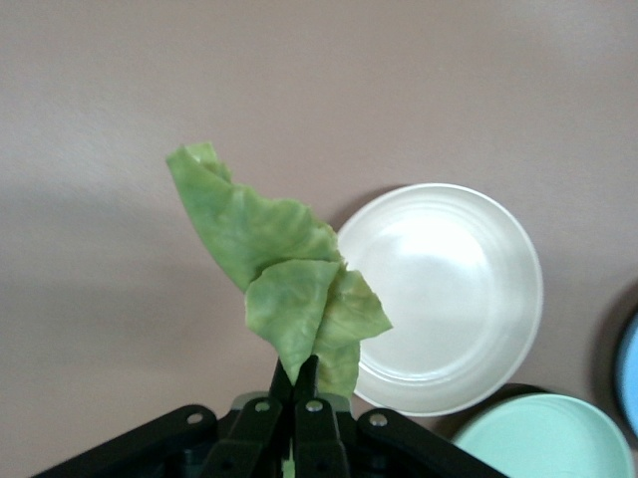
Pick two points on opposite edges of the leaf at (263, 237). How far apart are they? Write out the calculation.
Actual size ≈ 10.6 cm
Opposite edges: (201, 143), (356, 378)
Size in pixels = √((356 − 201)² + (378 − 143)²) = 282 px
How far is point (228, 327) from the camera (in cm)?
32.4
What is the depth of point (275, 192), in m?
0.320
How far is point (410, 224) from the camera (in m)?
0.328
